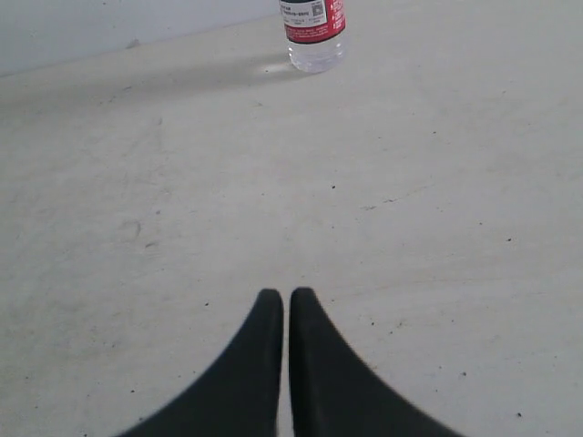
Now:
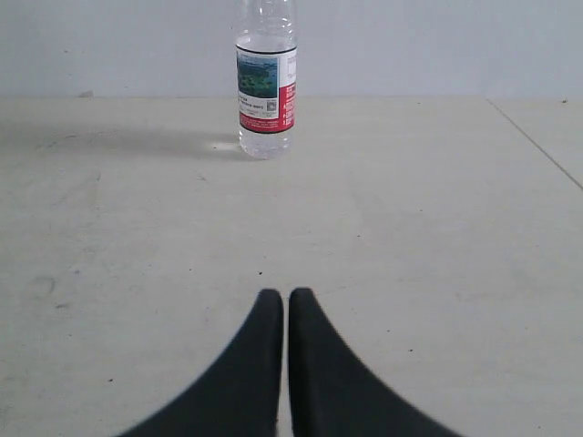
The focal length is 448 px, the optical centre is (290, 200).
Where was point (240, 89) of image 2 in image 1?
[281, 1]
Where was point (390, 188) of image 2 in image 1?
[464, 74]
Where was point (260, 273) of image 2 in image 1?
[334, 187]
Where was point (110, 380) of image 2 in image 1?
[206, 304]
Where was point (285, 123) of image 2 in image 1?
[335, 26]
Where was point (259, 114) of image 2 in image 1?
[305, 22]
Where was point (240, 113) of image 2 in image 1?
[286, 25]
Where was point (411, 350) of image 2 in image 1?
[509, 240]
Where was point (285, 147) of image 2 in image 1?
[340, 54]
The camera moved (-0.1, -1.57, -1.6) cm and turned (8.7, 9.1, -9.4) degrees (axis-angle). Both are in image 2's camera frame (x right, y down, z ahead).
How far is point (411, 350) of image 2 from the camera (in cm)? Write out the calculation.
Same point in image 1: (509, 240)
Lens distortion: small
Without the rotation = (509, 240) rotated by (-8.7, -9.1, 9.4) degrees = (417, 334)
Shift in y = 334 - 350 = -16 px
Pixels from centre = 334 - 200 = 134 px
Depth = (focal length × move down - pixels from centre × move ahead) / shift = (448 × (-1.57) - 134 × (-1.6)) / (-16) = (-703.36 - (-214.4)) / (-16) = -488.96 / (-16) = 30.6 cm
